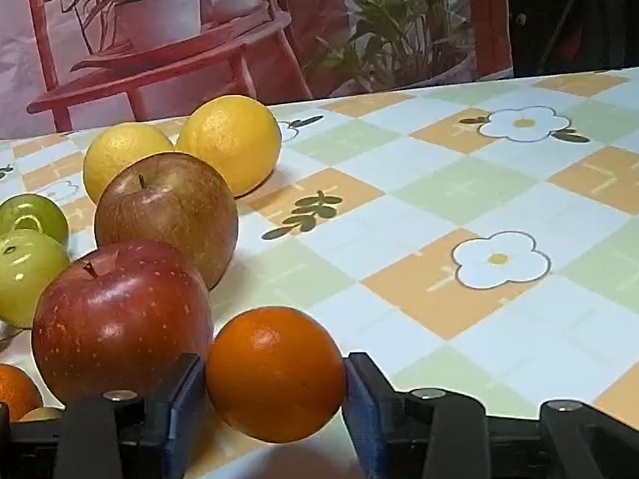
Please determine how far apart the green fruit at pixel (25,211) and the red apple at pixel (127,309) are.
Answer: around 15.9 centimetres
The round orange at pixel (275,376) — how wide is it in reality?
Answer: around 3.2 centimetres
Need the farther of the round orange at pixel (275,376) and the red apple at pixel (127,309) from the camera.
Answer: the red apple
